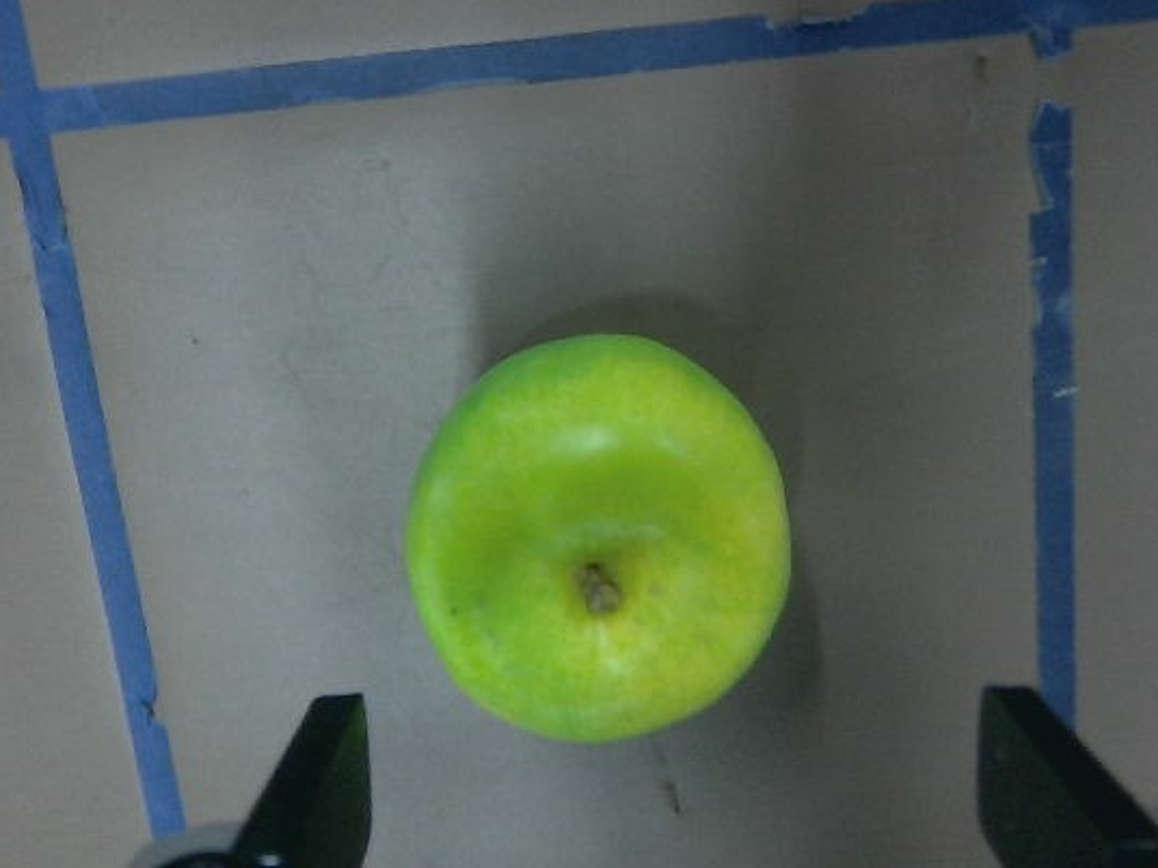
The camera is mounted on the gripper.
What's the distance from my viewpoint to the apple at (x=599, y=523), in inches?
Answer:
7.4 inches
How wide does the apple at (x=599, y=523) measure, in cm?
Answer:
7.5 centimetres
